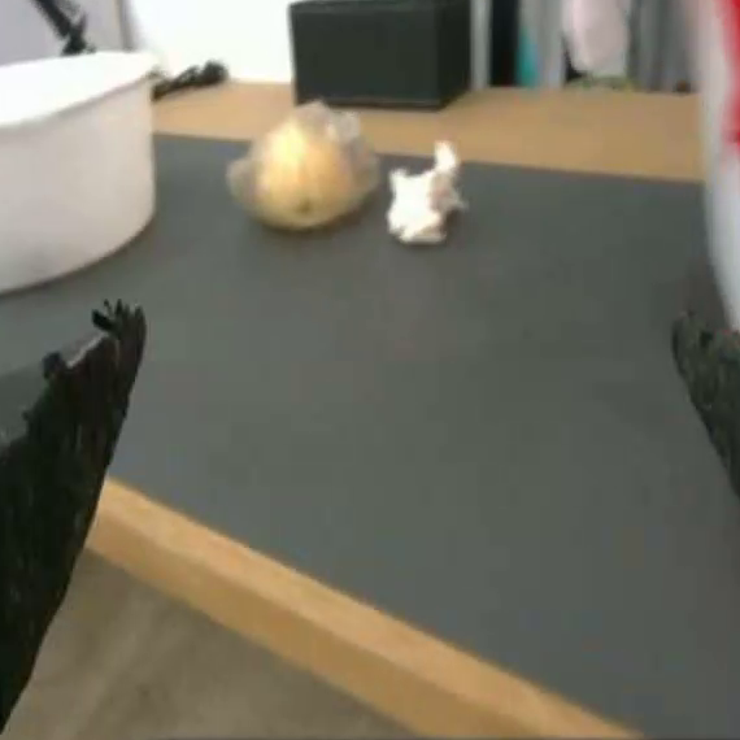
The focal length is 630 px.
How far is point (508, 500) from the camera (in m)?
0.250
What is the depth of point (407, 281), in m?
0.386
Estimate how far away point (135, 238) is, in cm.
48.1
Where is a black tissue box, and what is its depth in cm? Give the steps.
Location: (384, 52)
Opposite edges: (292, 46), (470, 46)
Span in pixels = 470 - 292 = 178 px
Real span ≈ 22.1 cm
Distance from the camera = focal length × real span / span in pixels = 630 × 22.1 / 178 = 78.2 cm
